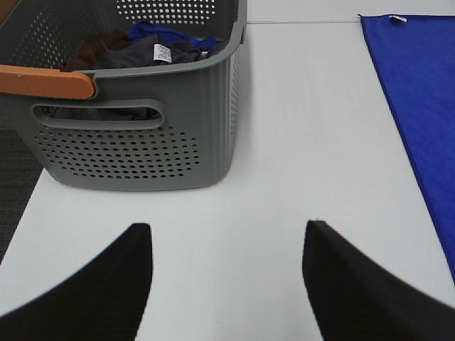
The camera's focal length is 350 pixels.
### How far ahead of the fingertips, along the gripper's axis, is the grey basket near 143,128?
~21.8 centimetres

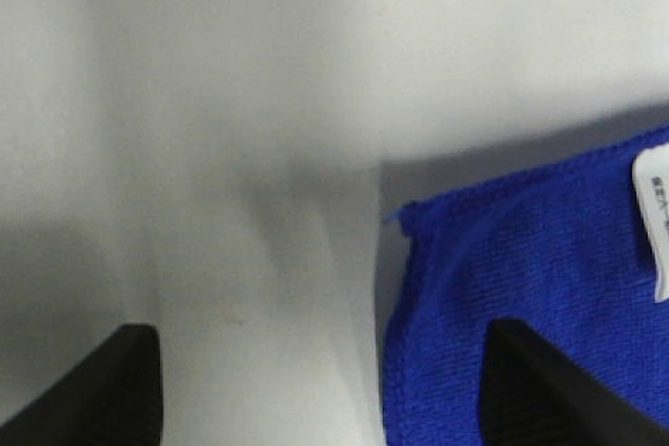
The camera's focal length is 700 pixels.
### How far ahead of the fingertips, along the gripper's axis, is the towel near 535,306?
~2.3 centimetres

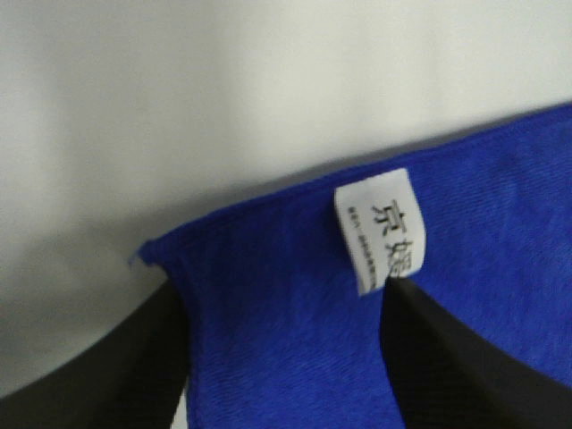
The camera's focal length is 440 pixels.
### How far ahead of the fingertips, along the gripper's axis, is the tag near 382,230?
~1.3 centimetres

